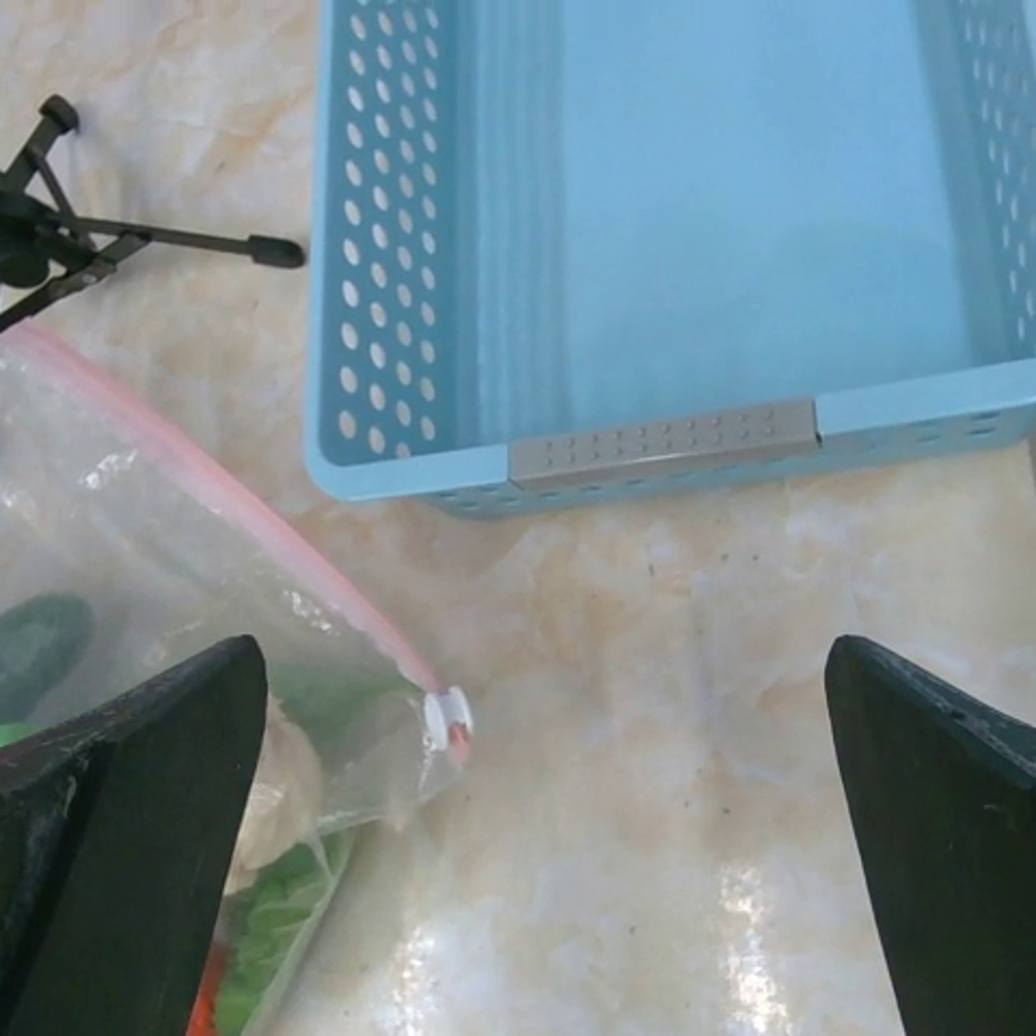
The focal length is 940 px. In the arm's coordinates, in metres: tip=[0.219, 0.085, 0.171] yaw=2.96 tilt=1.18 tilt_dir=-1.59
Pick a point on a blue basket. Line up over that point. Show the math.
Blue basket: at (706, 249)
Where the gripper would land: (742, 725)
Gap right in the image ≈ -0.003 m
Gap up in the image ≈ 0.167 m
Image right, in the arm's axes = (cos(yaw), sin(yaw)) = (cos(2.96), sin(2.96)) = (-0.984, 0.181)
Image up, in the arm's axes = (-sin(yaw), cos(yaw)) = (-0.181, -0.984)
Move = gap right * image right + gap up * image up = -0.003 * (-0.984, 0.181) + 0.167 * (-0.181, -0.984) = (-0.027, -0.165) m
New position = tip + move = (0.219, 0.085) + (-0.027, -0.165) = (0.192, -0.080) m
Distance to move = sqrt((-0.027)^2 + (-0.165)^2) = 0.167 m
Lined up to begin with (within 0.02 m)? 0.167 >= 0.02, so no
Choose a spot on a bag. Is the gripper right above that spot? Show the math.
Bag: at (20, 549)
Where the gripper would land: (742, 725)
Gap right in the image ≈ -0.266 m
Gap up in the image ≈ 0.068 m
Image right, in the arm's axes = (cos(yaw), sin(yaw)) = (cos(2.96), sin(2.96)) = (-0.984, 0.181)
Image up, in the arm's axes = (-sin(yaw), cos(yaw)) = (-0.181, -0.984)
Move = gap right * image right + gap up * image up = -0.266 * (-0.984, 0.181) + 0.068 * (-0.181, -0.984) = (0.249, -0.115) m
New position = tip + move = (0.219, 0.085) + (0.249, -0.115) = (0.468, -0.030) m
Distance to move = sqrt(0.249^2 + (-0.115)^2) = 0.274 m
Lined up (within 0.02 m)? 0.274 >= 0.02, so no
